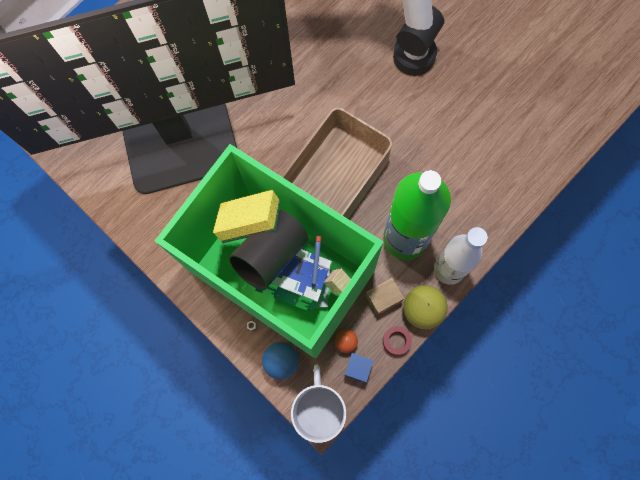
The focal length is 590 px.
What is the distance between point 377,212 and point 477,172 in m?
0.218

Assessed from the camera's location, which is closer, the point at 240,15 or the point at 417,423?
the point at 240,15

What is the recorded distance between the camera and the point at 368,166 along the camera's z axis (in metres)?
1.184

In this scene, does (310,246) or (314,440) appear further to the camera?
(310,246)

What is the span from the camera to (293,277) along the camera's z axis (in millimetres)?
1018

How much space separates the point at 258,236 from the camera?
0.941m

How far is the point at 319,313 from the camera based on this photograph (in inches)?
43.65

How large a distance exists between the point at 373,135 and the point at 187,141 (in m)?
0.379

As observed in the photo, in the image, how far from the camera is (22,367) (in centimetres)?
169.6

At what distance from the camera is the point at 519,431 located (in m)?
1.615

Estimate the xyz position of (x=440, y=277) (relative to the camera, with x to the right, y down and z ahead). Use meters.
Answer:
(0.226, 0.070, 1.103)

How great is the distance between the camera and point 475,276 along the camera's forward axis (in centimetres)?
112.3

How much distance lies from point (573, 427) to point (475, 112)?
0.953 meters

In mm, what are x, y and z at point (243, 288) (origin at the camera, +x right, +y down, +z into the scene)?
(-146, 93, 1125)

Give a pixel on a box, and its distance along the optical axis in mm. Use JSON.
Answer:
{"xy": [299, 281], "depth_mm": 1018}

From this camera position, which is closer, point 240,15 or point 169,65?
point 240,15

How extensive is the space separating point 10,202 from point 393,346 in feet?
4.473

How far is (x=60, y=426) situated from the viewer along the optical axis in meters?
1.650
